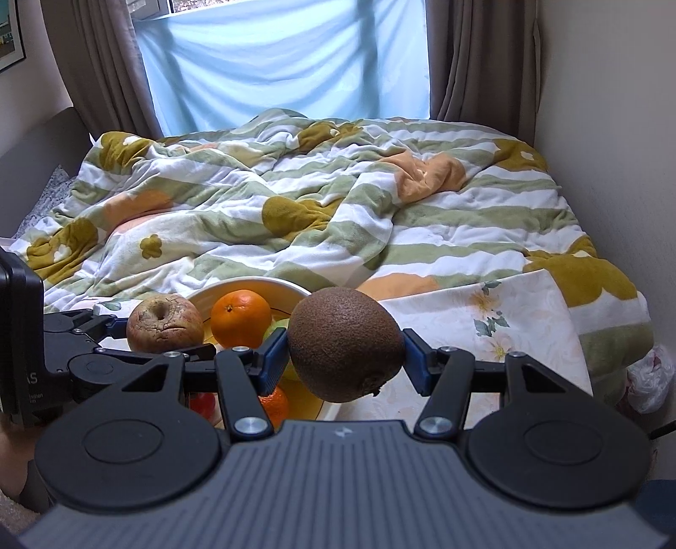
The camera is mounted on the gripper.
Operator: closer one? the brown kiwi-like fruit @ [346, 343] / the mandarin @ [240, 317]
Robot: the brown kiwi-like fruit
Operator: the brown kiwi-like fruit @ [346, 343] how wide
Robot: roughly 0.044 m
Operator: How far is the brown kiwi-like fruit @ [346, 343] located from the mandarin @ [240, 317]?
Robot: roughly 0.166 m
